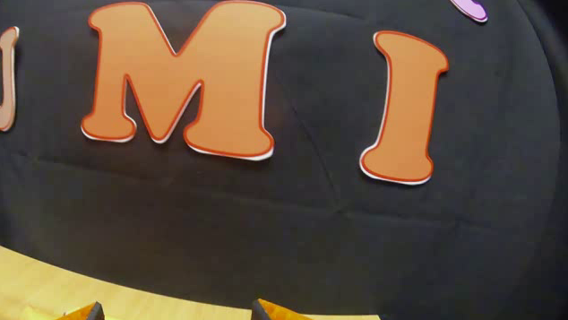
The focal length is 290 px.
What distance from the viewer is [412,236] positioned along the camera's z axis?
524 mm

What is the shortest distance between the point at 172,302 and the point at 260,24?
0.629 metres

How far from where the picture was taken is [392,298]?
565mm

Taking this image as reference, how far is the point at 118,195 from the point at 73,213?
0.433 feet

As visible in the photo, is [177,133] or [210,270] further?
[210,270]

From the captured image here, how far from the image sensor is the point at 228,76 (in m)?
0.430

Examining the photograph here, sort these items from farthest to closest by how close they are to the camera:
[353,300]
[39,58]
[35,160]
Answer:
[353,300] > [35,160] > [39,58]

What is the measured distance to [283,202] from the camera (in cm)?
48.6

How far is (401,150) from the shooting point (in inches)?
18.99

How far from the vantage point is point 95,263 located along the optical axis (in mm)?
497

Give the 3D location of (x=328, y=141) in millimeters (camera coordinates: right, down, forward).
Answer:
(74, -35, 469)

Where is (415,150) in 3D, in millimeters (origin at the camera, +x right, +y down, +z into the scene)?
(245, -25, 485)

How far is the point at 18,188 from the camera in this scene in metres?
0.442

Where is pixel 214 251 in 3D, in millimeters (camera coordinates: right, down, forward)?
(-123, 194, 503)

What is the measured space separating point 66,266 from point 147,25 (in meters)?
0.642

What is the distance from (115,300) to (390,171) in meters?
0.607

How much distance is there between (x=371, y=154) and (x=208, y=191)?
290 millimetres

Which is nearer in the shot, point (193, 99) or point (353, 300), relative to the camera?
point (193, 99)

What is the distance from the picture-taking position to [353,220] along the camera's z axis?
0.505 metres

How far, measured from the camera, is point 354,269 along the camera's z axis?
0.534m

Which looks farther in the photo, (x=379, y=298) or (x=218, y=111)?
(x=379, y=298)

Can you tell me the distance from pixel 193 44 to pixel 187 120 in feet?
0.473

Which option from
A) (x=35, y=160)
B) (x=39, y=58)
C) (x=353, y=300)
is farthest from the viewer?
(x=353, y=300)
